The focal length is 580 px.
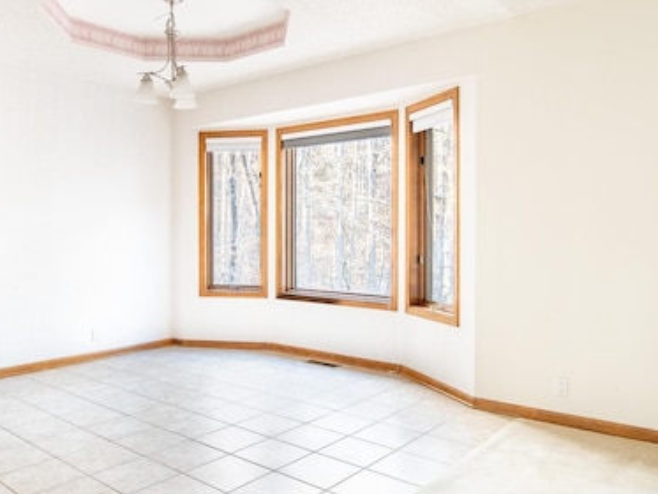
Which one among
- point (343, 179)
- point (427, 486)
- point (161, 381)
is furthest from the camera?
point (343, 179)

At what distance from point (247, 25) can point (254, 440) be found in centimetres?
296

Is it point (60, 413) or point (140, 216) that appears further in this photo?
point (140, 216)

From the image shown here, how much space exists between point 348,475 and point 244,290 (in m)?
3.18

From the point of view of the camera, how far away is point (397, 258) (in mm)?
4979

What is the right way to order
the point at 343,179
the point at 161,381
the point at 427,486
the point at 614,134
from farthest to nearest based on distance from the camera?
the point at 343,179 → the point at 161,381 → the point at 614,134 → the point at 427,486

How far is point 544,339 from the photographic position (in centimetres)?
375

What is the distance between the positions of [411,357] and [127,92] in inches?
143

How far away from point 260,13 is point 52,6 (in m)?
1.39

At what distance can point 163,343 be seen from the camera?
19.5ft

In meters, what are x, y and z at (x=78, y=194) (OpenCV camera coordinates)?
(-2.31, -0.48, 5.18)

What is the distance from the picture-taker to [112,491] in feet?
8.94

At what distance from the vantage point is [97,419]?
3.73 m

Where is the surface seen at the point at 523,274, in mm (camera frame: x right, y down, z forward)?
(1234, 173, 3819)

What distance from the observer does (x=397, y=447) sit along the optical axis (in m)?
3.33

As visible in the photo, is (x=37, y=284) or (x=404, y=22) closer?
(x=404, y=22)

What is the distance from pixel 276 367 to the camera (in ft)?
16.7

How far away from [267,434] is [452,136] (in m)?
2.53

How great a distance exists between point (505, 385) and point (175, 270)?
3.55 m

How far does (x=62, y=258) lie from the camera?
507cm

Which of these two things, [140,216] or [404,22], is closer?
[404,22]

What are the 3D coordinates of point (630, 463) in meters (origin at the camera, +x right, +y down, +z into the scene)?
(1.54, 1.11, 3.11)

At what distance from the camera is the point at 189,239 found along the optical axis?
5946mm
